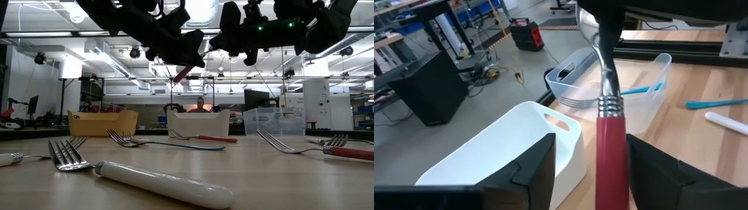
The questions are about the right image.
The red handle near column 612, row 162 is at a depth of 9.1cm.
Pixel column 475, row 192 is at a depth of 3.5cm.
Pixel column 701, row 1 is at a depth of 9.1cm.
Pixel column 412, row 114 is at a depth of 252.0cm.
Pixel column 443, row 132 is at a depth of 206.9cm.
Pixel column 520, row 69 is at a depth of 276.5cm.
